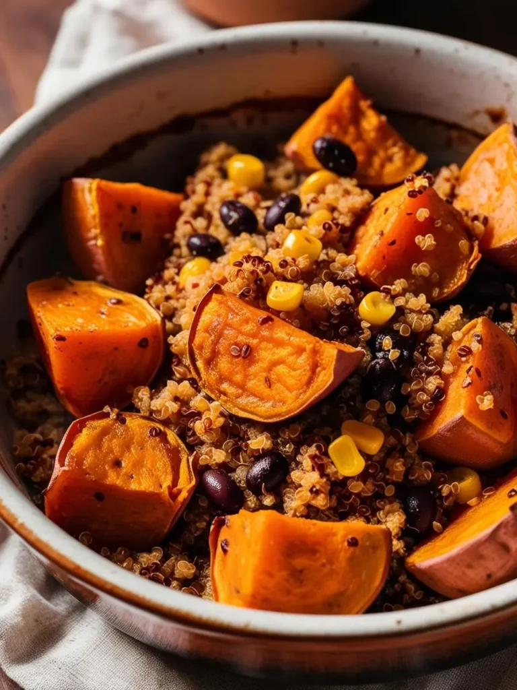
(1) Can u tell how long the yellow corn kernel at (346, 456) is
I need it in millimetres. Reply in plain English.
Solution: Measured along its longest side, the yellow corn kernel at (346, 456) is about 11 mm.
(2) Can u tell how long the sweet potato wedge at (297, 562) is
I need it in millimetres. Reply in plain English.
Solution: Measured along its longest side, the sweet potato wedge at (297, 562) is about 43 mm.
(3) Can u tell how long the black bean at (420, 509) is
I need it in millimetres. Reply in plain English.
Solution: Measured along its longest side, the black bean at (420, 509) is about 12 mm.
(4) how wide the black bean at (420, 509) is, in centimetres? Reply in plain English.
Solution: A grasp on the black bean at (420, 509) requires a jaw opening of about 0.8 cm.
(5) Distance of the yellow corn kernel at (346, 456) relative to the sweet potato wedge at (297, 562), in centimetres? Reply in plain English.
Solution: The distance separating the sweet potato wedge at (297, 562) and the yellow corn kernel at (346, 456) is roughly 3.4 cm.
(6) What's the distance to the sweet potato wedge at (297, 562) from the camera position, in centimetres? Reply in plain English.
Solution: The sweet potato wedge at (297, 562) sits 29.5 cm from the camera.
